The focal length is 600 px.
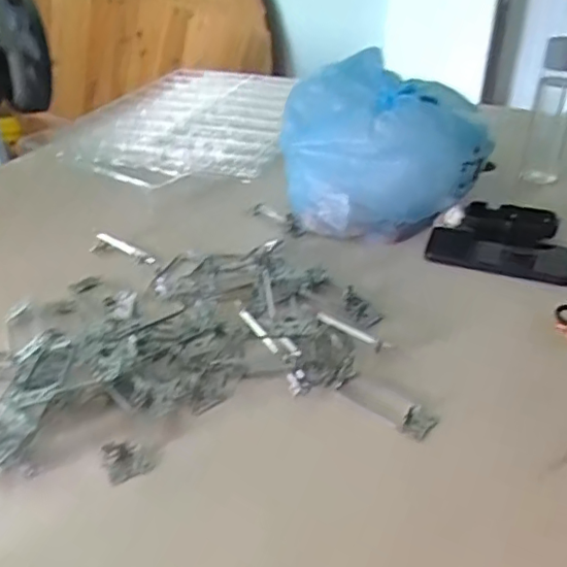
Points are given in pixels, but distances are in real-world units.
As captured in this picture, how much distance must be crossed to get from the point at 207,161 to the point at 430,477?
55.0cm

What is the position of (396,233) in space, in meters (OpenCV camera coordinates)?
(0.142, -0.063, 0.751)

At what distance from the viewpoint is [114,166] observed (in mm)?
860

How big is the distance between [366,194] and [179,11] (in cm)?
163.0

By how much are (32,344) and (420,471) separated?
36.1 centimetres

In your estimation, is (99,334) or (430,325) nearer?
(99,334)

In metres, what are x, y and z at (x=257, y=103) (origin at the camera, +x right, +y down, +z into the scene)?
(-0.044, -0.302, 1.006)

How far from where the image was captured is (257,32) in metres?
2.113

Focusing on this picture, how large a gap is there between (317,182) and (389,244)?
11.9cm

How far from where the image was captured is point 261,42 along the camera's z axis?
213.3cm

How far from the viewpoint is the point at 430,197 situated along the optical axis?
0.754 m

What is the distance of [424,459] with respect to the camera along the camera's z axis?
0.471 meters

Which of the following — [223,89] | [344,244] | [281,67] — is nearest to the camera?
[344,244]

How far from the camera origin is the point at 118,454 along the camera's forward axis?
0.456m

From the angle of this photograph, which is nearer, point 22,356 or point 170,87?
point 22,356

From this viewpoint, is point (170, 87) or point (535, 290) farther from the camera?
point (170, 87)

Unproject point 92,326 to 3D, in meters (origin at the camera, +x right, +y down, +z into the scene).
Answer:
(-0.191, 0.043, 0.597)

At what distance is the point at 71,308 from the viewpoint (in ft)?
2.099

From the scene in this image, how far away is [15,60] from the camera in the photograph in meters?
1.523

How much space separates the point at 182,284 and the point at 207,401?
0.150 metres

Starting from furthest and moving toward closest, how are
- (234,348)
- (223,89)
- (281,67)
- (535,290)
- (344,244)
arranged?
(281,67) → (223,89) → (344,244) → (535,290) → (234,348)

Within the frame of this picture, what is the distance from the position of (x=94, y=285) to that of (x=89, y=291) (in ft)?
0.047

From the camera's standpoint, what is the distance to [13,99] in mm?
1579
